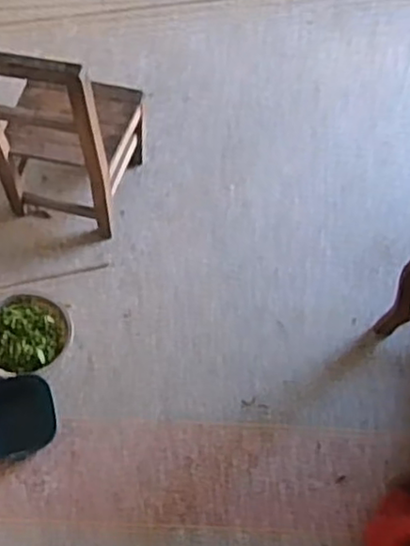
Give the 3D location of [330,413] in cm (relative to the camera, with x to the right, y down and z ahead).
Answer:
(31.7, 35.6, 168.5)

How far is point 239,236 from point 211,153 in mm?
317

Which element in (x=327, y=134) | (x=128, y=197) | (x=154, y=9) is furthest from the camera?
(x=154, y=9)

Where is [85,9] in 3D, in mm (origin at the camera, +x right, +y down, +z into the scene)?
(-414, -868, 2419)

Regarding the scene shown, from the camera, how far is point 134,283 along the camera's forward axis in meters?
1.828

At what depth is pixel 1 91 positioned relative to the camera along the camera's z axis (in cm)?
221.9

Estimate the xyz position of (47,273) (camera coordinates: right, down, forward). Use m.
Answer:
(-0.434, 0.001, 1.825)

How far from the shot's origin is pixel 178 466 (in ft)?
5.112

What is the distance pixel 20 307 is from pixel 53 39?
3.412 feet

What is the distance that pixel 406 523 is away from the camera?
55.98 inches

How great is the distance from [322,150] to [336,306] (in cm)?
55.6

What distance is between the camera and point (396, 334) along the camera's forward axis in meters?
1.813

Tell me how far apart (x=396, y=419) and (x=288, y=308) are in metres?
0.402

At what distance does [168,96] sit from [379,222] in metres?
0.761

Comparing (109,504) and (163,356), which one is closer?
(109,504)

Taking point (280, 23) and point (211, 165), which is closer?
point (211, 165)

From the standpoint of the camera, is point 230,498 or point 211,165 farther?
point 211,165

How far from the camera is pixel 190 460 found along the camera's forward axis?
61.79 inches

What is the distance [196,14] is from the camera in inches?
96.25

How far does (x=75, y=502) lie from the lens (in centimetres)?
147.6

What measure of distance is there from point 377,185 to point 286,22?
71.4 cm

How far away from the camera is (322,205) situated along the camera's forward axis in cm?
206.2

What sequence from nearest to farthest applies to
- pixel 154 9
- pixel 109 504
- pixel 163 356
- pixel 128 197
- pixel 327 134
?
pixel 109 504 → pixel 163 356 → pixel 128 197 → pixel 327 134 → pixel 154 9
